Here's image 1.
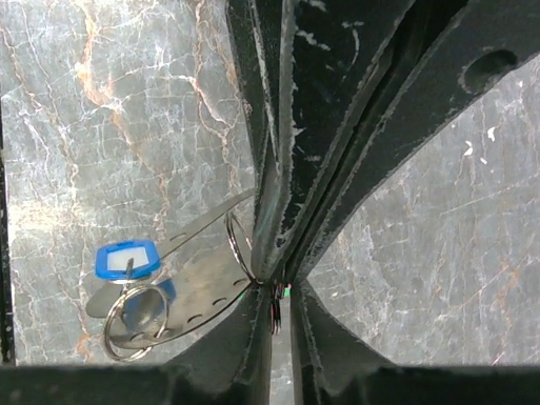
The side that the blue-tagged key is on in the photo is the left.
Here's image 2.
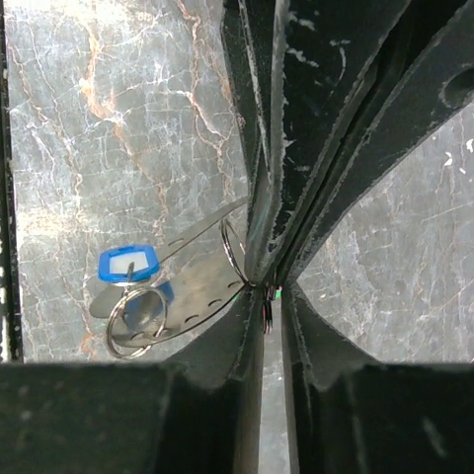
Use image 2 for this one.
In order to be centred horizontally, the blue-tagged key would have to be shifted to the right.
